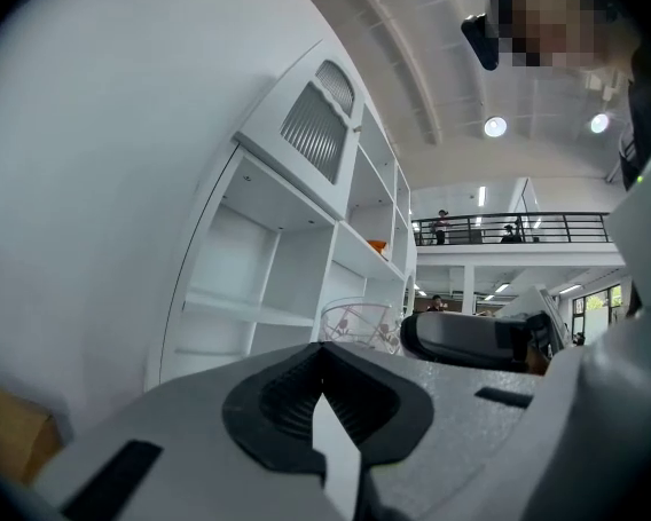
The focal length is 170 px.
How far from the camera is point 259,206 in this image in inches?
15.77

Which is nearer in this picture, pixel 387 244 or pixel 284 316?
pixel 284 316

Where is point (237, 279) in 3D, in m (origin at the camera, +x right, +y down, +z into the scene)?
(-0.255, 0.058, 0.469)

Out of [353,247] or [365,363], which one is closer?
[365,363]

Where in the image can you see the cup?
[354,322]

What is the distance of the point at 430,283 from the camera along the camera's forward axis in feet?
14.365

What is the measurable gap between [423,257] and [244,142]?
4.126 m

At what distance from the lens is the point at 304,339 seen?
373 mm

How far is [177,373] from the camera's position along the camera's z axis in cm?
31.4

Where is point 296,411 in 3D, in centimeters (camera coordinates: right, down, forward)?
(-1.4, 7.8, 7.2)

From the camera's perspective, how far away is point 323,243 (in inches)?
16.93

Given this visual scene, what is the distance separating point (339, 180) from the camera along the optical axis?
414 millimetres

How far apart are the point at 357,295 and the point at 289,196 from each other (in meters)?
0.790

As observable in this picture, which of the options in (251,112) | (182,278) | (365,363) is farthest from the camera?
(251,112)

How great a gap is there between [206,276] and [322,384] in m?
0.433

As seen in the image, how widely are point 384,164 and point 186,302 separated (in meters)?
1.075

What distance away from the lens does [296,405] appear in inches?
2.89

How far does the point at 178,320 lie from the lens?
172mm
